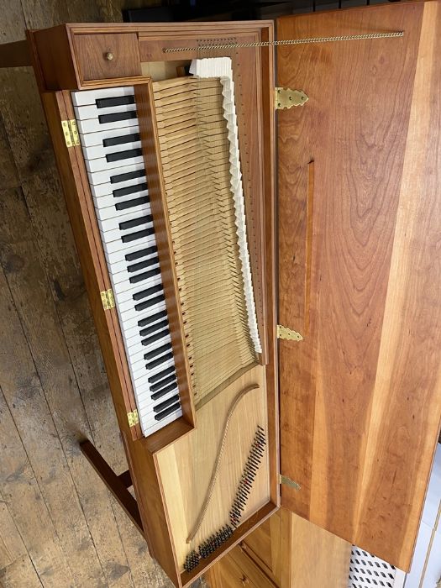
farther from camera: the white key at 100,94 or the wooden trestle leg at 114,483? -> Probably the wooden trestle leg.
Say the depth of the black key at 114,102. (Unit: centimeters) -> About 142.4 cm.
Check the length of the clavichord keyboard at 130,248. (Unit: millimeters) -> Estimated 691 mm.
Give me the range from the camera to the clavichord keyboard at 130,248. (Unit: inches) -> Approximately 60.0 in.
